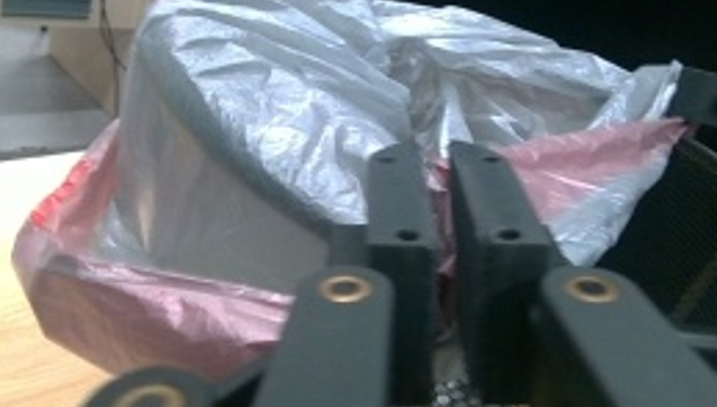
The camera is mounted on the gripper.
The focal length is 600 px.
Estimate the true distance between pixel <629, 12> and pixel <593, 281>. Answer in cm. 122 centimetres
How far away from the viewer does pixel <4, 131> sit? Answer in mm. 1633 millimetres
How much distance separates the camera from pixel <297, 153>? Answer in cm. 14 centimetres
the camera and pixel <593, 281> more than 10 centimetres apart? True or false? false
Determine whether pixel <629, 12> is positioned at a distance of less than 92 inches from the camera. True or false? true
